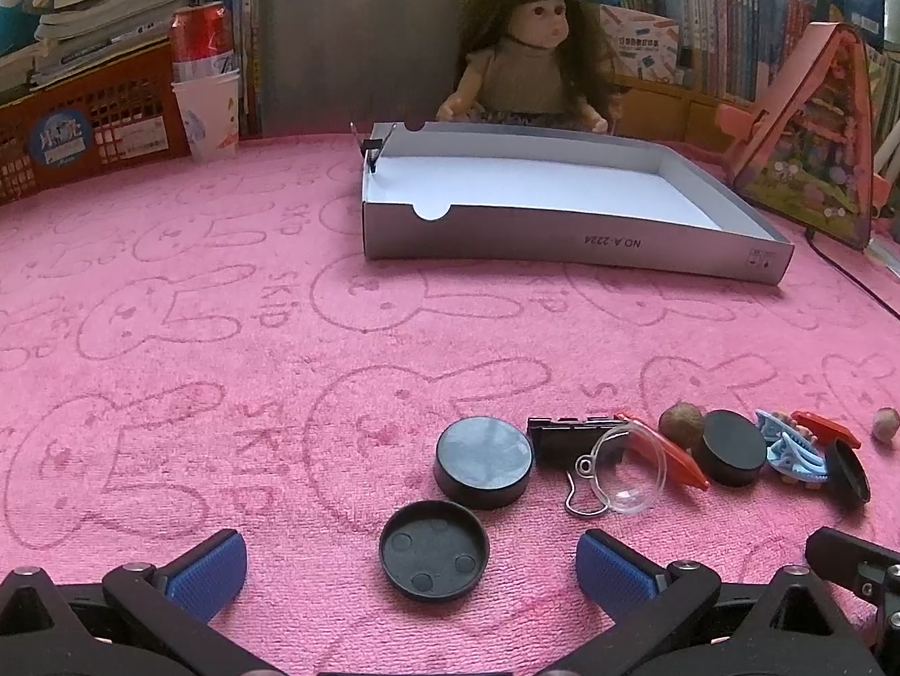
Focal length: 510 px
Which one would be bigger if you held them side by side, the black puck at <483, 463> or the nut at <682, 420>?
The black puck.
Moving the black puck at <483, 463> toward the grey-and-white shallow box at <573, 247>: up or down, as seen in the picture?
Up.
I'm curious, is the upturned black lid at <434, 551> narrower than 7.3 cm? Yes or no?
Yes.
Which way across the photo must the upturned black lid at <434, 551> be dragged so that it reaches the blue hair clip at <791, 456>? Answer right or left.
Right.
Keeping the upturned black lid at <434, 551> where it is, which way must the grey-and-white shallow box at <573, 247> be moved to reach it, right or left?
Left.
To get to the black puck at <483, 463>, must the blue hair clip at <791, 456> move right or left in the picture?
Left.
